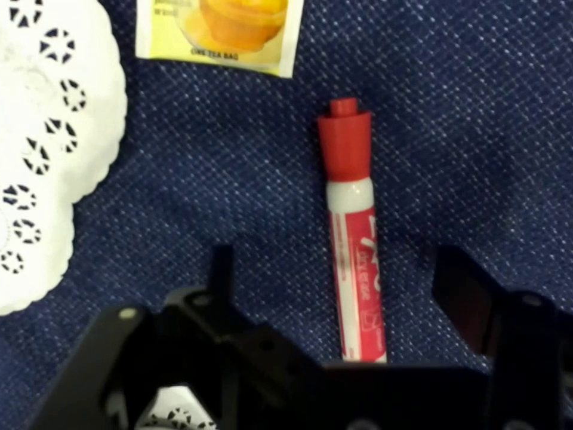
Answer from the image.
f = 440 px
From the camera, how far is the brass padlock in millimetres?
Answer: not visible
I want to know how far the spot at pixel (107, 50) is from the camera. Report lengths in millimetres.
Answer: 147
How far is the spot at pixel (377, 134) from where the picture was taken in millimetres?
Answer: 164
